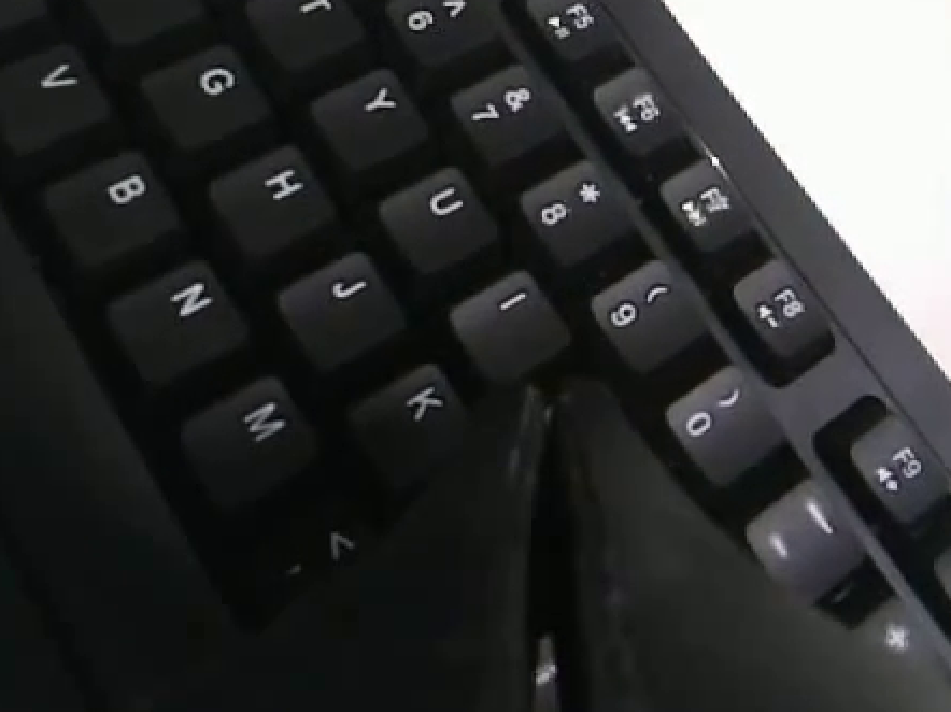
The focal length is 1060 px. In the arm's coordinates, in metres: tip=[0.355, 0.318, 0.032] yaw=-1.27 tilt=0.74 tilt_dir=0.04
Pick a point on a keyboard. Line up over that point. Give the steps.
Keyboard: pixel (304, 136)
Where the gripper would land: (495, 527)
Error right in the image ~ -0.029 m
Error up in the image ~ 0.055 m
Image right, in the arm's axes = (cos(yaw), sin(yaw)) = (cos(-1.27), sin(-1.27)) = (0.296, -0.955)
Image up, in the arm's axes = (-sin(yaw), cos(yaw)) = (0.955, 0.296)
Move = error right * image right + error up * image up = -0.029 * (0.296, -0.955) + 0.055 * (0.955, 0.296) = (0.044, 0.044) m
Goal = tip + move = (0.355, 0.318) + (0.044, 0.044) = (0.399, 0.362) m
Distance to move = sqrt(0.044**2 + 0.044**2) = 0.062 m
Already lined up (within 0.02 m)? 0.062 >= 0.02, so no
